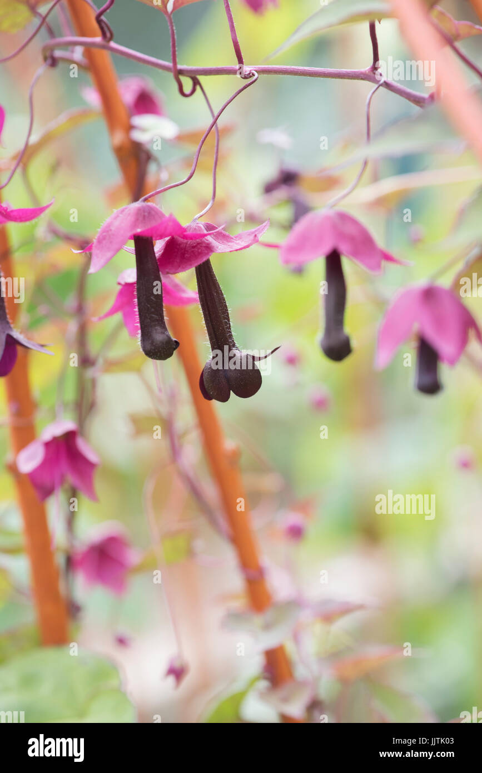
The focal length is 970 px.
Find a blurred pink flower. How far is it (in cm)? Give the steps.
Pixel: (332, 247)
Endpoints: (327, 209), (341, 360)
Size in the image = √((341 - 327)² + (360 - 209)²) = 152 px
Real size ≈ 5.5 cm
Distance from the camera = focal length × real size / size in the image = 970 × 5.5 / 152 = 35.1 cm
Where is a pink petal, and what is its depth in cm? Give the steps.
Pixel: (203, 246)
Endpoints: (158, 258), (267, 227)
Size in the image = √((267 - 158)² + (258 - 227)²) = 113 px
Real size ≈ 3.7 cm
Distance from the camera = focal length × real size / size in the image = 970 × 3.7 / 113 = 31.8 cm
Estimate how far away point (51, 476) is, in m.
0.45
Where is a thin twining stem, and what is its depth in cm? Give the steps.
Pixel: (234, 69)
Endpoints: (45, 45), (432, 97)
Size in the image = √((432 - 45)² + (97 - 45)²) = 390 px
Real size ≈ 13.3 cm
Distance from the camera = focal length × real size / size in the image = 970 × 13.3 / 390 = 33.1 cm
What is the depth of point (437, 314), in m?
0.40
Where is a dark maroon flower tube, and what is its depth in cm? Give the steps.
Pixel: (223, 346)
Endpoints: (203, 263), (237, 396)
Size in the image = √((237 - 203)² + (396 - 263)²) = 137 px
Real size ≈ 4.4 cm
Distance from the camera = focal length × real size / size in the image = 970 × 4.4 / 137 = 31.2 cm
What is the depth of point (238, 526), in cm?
46.6
